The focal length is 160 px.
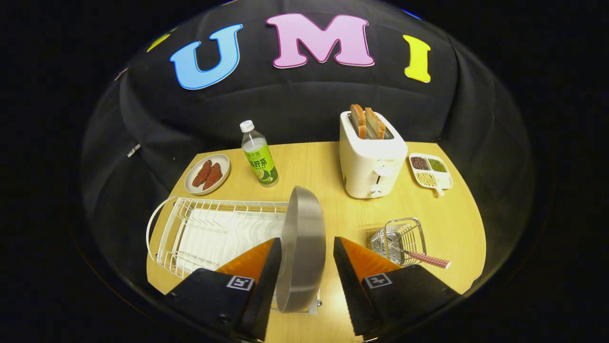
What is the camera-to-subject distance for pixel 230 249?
294mm

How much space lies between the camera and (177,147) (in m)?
0.59

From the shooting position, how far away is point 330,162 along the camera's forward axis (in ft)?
1.56

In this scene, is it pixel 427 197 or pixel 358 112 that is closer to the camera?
pixel 358 112

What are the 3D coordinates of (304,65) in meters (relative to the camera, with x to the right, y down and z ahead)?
(-0.013, -0.408, 0.367)

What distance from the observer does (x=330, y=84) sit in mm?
427

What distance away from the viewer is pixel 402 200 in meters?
0.35

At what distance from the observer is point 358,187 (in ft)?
1.10

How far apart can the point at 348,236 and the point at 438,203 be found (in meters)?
0.29

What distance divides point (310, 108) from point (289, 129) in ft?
0.41

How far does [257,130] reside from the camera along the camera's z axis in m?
0.56

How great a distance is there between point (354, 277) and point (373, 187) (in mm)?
278

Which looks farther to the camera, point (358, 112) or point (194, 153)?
point (194, 153)

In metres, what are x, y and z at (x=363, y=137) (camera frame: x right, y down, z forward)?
(0.115, -0.097, 0.301)

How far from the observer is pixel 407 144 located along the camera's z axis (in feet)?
1.69

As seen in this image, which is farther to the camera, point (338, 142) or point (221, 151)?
point (221, 151)

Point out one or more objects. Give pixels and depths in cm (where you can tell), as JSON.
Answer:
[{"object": "dish rack", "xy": [214, 233], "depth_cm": 32.4}, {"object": "steel plate", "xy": [302, 247]}]

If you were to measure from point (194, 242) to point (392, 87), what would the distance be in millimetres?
871
